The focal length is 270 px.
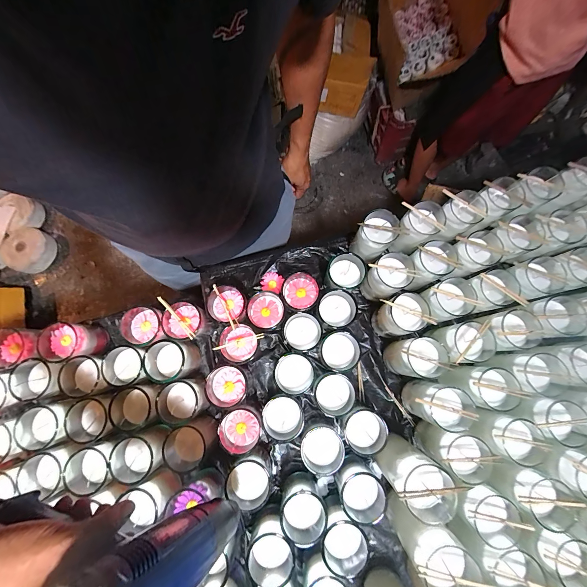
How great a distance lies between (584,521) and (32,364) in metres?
0.96

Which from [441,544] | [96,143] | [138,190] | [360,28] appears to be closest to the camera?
[96,143]

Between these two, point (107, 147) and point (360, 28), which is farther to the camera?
point (360, 28)

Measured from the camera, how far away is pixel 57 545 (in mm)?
213

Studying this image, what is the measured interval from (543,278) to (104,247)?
64.89 inches

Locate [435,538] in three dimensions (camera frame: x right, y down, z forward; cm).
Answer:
(19.8, 34.2, 38.0)

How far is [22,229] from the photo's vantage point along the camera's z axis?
1304mm

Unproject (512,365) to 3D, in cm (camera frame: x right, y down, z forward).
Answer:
(37.5, 12.3, 46.7)

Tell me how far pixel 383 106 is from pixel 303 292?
45.48 inches

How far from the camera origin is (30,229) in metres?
1.30

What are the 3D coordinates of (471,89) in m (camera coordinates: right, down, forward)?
(0.581, -0.666, 0.889)

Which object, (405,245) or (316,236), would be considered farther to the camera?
(316,236)

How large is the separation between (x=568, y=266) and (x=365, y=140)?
1219 mm

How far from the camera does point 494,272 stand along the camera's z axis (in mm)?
488

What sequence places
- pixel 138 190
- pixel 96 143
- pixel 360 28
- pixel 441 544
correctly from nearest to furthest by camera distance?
pixel 96 143 < pixel 138 190 < pixel 441 544 < pixel 360 28

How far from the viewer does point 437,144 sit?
1.08 m

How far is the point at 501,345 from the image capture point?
18.38 inches

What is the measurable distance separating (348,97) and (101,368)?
4.462 feet

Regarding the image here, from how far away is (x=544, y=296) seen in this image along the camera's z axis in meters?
0.47

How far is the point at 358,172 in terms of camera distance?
4.699 feet

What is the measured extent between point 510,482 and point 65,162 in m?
0.70

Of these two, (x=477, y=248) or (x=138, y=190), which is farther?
(x=477, y=248)

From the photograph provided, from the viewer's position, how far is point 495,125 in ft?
2.77
